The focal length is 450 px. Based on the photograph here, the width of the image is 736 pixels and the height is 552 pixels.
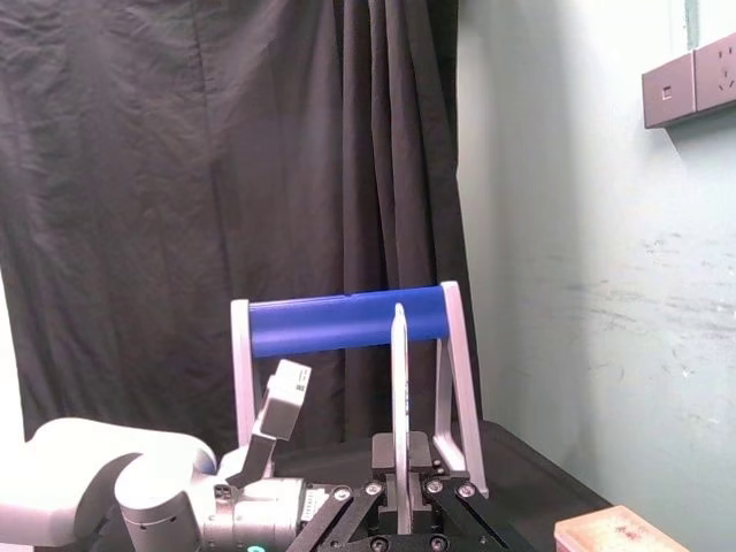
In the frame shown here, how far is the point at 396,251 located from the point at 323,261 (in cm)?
24.1

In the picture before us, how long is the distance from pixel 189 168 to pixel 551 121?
92.8 centimetres

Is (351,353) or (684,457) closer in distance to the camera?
(684,457)

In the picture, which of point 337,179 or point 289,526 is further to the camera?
point 337,179

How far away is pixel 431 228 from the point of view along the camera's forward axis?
0.941 metres

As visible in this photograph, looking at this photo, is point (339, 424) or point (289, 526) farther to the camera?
point (339, 424)

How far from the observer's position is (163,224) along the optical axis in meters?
1.254

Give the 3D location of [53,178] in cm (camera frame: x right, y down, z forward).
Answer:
(-91.0, -29.8, 127.9)

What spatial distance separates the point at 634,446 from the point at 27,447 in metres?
0.946

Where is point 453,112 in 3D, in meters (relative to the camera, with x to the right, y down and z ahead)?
(0.199, -0.420, 1.107)

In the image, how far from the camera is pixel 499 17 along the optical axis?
3.708 ft

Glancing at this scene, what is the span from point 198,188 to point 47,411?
0.808 m

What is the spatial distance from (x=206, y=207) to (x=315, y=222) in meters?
0.311

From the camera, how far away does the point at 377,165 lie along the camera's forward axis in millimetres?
1036

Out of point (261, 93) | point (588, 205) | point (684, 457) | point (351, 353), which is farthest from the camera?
point (261, 93)

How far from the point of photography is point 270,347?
22.32 inches

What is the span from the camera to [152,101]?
1232 mm

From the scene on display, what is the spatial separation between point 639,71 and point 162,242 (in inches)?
46.32

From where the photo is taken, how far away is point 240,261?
1.242 m

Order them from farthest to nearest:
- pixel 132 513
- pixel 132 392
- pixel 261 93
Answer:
pixel 132 392 → pixel 261 93 → pixel 132 513

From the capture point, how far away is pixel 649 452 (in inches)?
32.41

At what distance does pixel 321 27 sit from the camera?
3.905ft

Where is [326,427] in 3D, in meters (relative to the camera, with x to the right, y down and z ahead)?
(-0.121, 0.374, 1.174)
